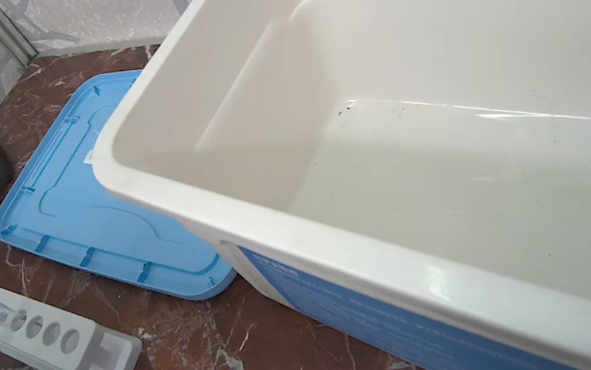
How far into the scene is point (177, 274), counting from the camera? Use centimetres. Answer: 37.5 cm
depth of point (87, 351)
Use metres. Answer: 0.306 m
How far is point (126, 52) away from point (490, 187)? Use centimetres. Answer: 49.8 cm
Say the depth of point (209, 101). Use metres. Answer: 0.282 m
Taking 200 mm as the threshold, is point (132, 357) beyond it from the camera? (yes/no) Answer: Yes
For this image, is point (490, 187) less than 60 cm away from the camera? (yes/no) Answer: Yes
